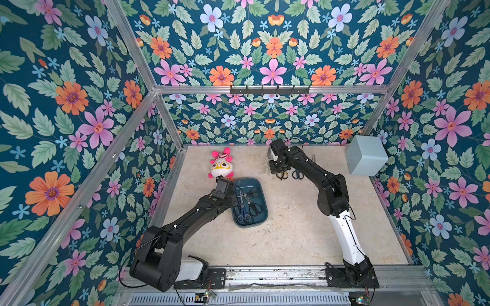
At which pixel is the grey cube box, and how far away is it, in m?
(365, 155), 0.967 m
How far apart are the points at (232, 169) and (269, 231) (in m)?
0.39
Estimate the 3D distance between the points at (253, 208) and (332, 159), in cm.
59.0
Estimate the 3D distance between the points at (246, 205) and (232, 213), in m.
0.11
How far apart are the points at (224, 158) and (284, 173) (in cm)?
36.1
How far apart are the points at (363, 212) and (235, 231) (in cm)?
64.5
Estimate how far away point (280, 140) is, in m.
0.84
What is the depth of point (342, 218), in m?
0.64
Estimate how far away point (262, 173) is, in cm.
99.1
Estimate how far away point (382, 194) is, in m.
1.04
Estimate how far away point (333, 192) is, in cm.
65.8
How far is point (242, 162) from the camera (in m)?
1.15
